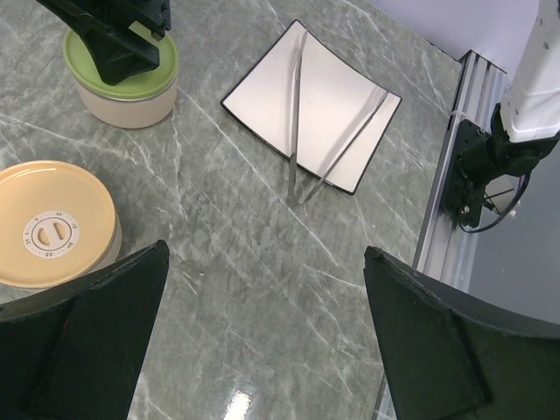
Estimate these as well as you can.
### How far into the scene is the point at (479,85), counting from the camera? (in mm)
Close to 665mm.

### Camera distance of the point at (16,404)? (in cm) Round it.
7cm, roughly.

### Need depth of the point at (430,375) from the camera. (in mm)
It's about 84mm away.

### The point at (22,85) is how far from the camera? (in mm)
Looks like 397mm.

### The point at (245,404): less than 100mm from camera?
no

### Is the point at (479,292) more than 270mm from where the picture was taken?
yes

